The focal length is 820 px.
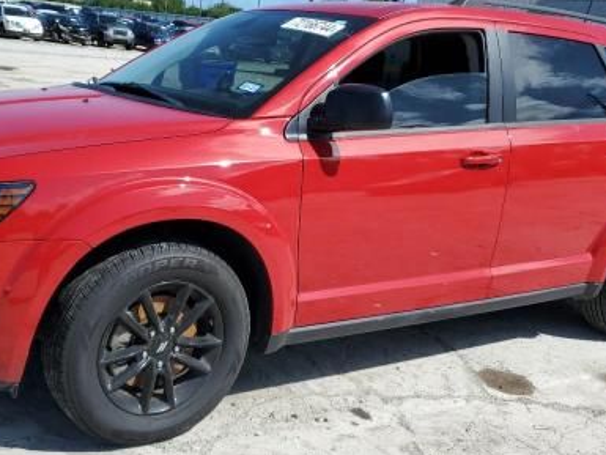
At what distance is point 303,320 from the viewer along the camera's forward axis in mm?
3476

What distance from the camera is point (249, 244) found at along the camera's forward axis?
3202 millimetres

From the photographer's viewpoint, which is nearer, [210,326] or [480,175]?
[210,326]

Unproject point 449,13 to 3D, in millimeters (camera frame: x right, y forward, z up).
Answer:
(683, 3844, 1000)

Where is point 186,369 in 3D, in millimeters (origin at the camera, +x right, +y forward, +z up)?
(-457, 3247, -552)

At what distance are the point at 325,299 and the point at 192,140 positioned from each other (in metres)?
0.92

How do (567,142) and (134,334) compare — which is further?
(567,142)

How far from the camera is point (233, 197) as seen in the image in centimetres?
309

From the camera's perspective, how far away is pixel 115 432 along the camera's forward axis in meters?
3.07

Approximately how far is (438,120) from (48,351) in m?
1.97

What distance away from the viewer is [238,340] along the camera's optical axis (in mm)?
3286

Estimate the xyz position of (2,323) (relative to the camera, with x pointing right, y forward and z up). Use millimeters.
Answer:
(-1018, 2764, -326)

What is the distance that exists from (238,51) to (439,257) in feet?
4.39

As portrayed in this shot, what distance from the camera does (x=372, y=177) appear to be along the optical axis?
11.4 ft

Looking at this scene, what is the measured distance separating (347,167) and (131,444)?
4.51 ft

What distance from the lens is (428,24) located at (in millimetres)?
3762

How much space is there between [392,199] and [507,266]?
90 centimetres

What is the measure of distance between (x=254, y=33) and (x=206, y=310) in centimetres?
146

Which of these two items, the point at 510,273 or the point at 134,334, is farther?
the point at 510,273

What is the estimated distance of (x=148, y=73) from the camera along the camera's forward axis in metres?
4.02

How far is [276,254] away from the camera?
10.7 feet
